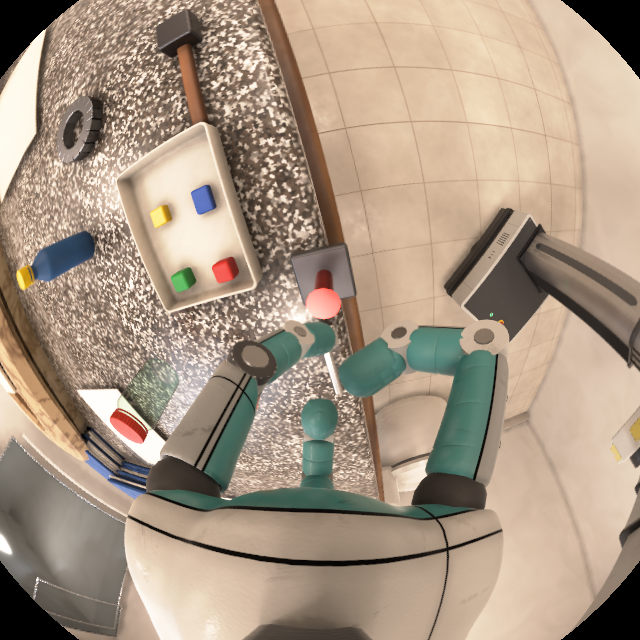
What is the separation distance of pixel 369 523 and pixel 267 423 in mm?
428

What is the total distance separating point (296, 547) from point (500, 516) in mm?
2530

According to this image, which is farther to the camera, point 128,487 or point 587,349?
point 587,349

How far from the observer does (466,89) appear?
0.612m

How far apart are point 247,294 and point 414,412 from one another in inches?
59.30

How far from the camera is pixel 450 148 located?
80.0 cm

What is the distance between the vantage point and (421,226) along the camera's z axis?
101.2 centimetres

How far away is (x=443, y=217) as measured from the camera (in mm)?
980

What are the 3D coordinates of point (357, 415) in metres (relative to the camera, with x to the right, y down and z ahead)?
(0.064, 0.162, 0.385)

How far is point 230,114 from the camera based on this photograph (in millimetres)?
168

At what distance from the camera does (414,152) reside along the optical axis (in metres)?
0.834

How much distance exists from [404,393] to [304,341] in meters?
1.675

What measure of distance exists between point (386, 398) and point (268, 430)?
4.491ft

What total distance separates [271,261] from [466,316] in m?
1.361

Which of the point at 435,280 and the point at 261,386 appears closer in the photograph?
the point at 261,386

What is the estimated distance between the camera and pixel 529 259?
2.463 feet

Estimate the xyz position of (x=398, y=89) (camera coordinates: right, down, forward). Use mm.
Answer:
(345, -1013, 674)

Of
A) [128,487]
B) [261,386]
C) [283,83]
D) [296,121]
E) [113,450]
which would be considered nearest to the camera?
[261,386]

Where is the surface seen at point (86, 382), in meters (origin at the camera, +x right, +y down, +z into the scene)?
(-0.610, 0.163, 0.405)

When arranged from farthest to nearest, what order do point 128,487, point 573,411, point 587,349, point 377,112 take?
point 573,411, point 587,349, point 377,112, point 128,487

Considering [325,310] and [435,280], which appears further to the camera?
[435,280]

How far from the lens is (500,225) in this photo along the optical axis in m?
0.868

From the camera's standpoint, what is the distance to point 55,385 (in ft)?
1.305
